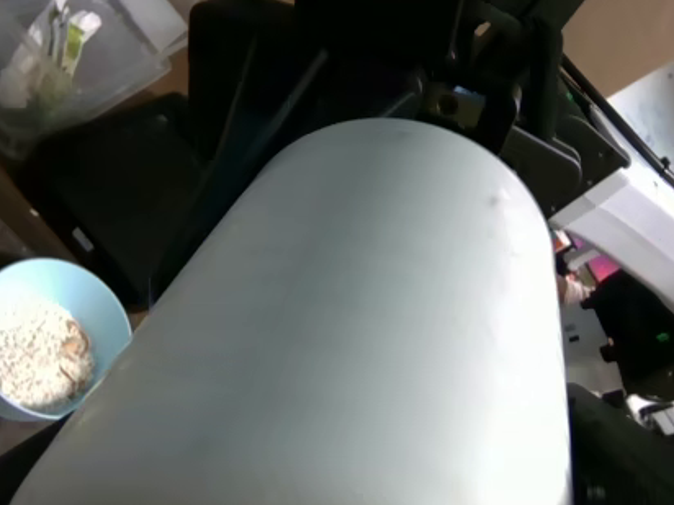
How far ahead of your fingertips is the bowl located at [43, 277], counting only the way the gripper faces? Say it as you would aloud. Eleven inches.
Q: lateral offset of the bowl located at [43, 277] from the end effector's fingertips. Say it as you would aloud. Left nine inches.
